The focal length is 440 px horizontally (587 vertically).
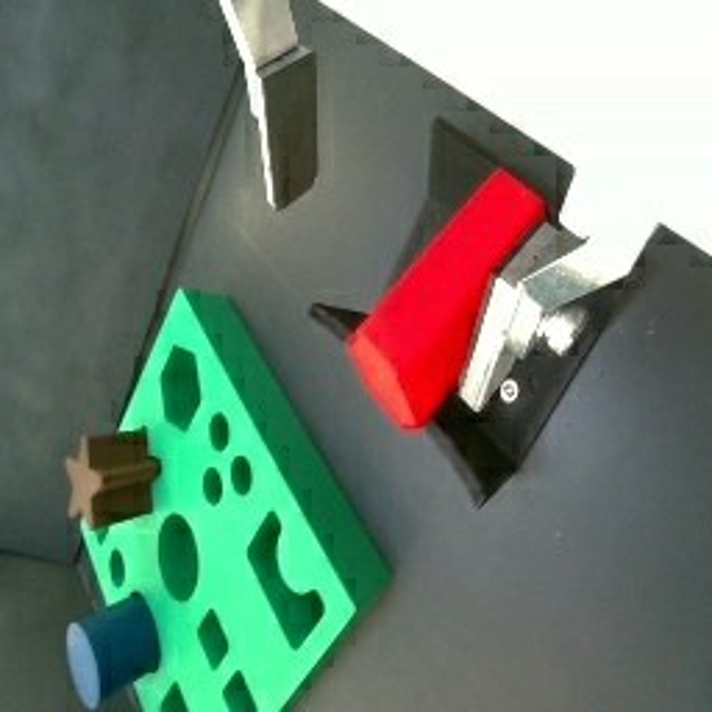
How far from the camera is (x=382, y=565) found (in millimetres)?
297

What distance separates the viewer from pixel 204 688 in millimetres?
328

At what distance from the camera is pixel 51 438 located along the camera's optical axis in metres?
0.46

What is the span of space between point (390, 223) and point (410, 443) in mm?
114

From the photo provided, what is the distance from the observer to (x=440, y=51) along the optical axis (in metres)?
0.08

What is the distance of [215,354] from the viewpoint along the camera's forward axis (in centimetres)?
32.5

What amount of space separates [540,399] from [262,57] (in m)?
0.20

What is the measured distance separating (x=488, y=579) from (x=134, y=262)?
1.210 ft

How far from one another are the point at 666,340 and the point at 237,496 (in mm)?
269

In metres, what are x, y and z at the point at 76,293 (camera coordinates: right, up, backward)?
(-0.261, 0.047, -0.416)

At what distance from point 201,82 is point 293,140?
28.1cm

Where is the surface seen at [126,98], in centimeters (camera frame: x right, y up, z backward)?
(-18.8, 16.7, -36.8)

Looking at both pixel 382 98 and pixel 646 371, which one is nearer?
pixel 646 371

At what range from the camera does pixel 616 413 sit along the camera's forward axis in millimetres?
230

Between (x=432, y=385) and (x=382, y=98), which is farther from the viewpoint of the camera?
(x=382, y=98)

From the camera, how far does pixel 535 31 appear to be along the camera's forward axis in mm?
68

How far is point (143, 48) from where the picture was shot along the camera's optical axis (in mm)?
357

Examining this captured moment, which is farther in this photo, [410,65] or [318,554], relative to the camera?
[410,65]

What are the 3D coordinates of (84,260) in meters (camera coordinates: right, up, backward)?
(-0.247, 0.070, -0.407)

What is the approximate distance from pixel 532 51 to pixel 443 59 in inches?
0.72

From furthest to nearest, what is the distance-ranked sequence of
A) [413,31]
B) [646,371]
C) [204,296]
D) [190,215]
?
[190,215], [204,296], [646,371], [413,31]

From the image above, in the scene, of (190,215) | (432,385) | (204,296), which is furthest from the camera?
(190,215)

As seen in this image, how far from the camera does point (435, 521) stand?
28.3 centimetres
